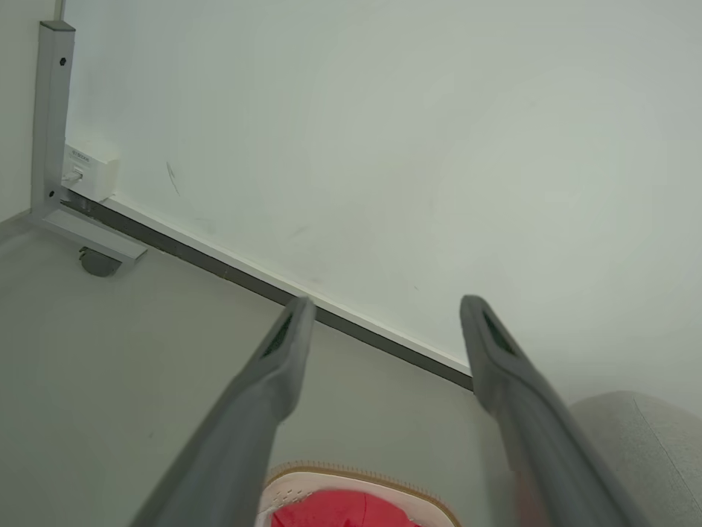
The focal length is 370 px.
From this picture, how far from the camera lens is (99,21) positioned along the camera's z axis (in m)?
0.621

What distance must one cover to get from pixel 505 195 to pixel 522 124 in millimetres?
125

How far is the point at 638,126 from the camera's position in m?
0.576

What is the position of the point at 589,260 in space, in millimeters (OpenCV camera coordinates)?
(485, -7, 698)

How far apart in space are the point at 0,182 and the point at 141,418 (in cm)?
39.9

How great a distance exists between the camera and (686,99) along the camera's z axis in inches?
21.45

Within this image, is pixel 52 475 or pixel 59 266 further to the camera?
pixel 59 266

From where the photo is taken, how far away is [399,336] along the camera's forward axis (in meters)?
0.842

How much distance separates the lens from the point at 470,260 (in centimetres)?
73.5

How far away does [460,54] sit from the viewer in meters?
0.570

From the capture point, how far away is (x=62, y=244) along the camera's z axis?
0.706 metres

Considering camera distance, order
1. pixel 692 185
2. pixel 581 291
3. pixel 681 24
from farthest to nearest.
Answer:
pixel 581 291 > pixel 692 185 > pixel 681 24

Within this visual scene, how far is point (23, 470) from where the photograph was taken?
0.425 metres

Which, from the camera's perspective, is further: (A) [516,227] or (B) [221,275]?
(B) [221,275]

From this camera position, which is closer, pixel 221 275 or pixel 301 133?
pixel 301 133

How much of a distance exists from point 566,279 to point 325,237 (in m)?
0.510

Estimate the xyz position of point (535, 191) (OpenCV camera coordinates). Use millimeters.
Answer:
(342, -134, 651)

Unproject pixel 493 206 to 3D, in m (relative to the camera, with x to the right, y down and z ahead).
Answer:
(0.272, -0.108, 0.676)

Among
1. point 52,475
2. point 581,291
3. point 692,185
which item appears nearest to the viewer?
point 52,475

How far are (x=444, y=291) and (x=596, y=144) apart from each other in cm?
38.9

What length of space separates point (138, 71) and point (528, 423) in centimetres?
79.3

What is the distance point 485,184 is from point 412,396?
48.0 centimetres

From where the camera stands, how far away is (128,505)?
0.436 metres
